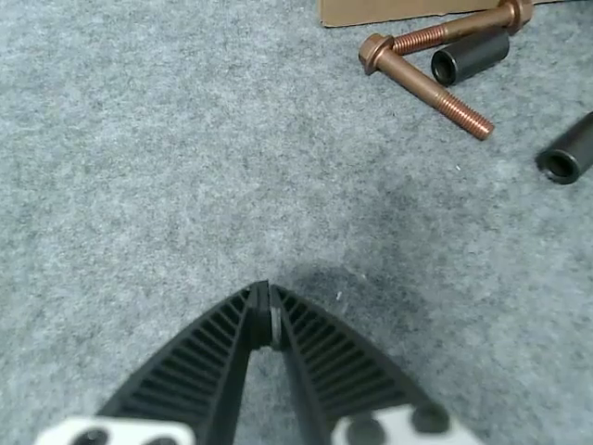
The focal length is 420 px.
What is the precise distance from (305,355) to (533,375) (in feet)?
0.339

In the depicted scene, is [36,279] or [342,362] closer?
[342,362]

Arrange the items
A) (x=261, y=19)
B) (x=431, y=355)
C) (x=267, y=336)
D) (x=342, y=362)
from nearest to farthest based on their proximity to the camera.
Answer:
1. (x=342, y=362)
2. (x=267, y=336)
3. (x=431, y=355)
4. (x=261, y=19)

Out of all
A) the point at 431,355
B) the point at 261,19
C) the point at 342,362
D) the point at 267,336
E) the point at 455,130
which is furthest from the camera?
the point at 261,19

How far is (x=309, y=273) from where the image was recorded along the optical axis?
17.1 centimetres

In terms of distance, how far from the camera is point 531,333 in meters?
0.159

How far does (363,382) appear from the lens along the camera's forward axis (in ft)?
0.290

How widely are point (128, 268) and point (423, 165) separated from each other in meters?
0.137

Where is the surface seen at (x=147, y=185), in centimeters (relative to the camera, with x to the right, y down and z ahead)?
(-6.7, -1.7, 19.1)

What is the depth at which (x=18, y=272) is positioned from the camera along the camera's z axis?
174mm

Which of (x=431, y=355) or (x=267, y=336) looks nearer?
(x=267, y=336)

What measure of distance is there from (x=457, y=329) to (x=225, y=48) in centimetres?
18.0

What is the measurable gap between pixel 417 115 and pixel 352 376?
15.0 centimetres

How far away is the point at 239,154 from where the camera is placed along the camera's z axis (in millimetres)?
197

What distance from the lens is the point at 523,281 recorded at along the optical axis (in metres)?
0.168

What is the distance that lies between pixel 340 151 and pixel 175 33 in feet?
0.389

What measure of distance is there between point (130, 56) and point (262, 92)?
0.252 ft

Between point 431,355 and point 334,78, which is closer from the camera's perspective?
point 431,355

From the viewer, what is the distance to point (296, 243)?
0.177 m

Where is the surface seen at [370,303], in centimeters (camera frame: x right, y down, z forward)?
(3.0, 3.2, 16.6)

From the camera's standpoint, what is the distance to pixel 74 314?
6.54 inches

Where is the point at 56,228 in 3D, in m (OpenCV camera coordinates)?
(-0.104, 0.003, 0.182)

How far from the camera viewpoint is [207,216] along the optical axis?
0.183 metres
